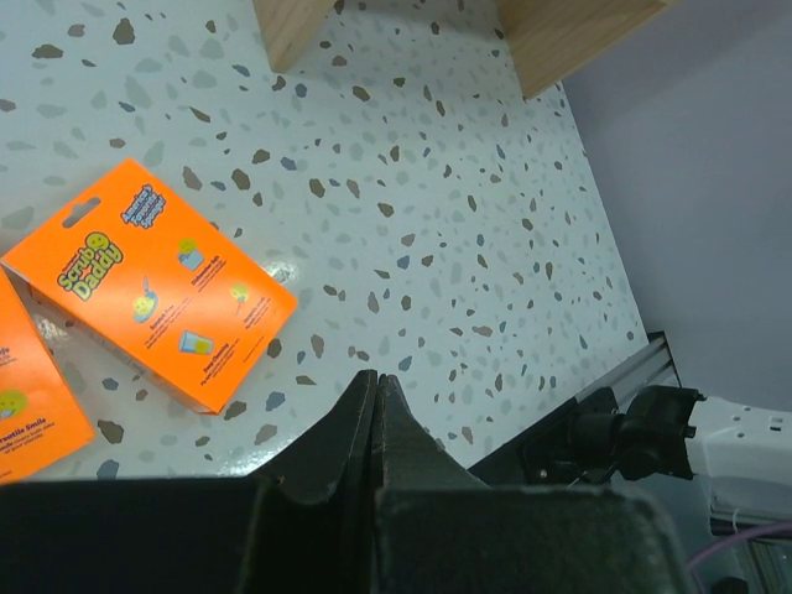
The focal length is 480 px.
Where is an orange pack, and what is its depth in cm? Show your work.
Pixel: (128, 259)
Endpoints: (64, 209), (256, 358)
Apparent size = √((256 − 64)² + (358 − 209)²) = 243 px
True size ≈ 14.9 cm
Depth = focal length × true size ÷ apparent size = 480 × 14.9 ÷ 243 = 29.4 cm
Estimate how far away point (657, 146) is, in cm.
70.4
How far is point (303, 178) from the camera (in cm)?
44.2
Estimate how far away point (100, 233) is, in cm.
29.8
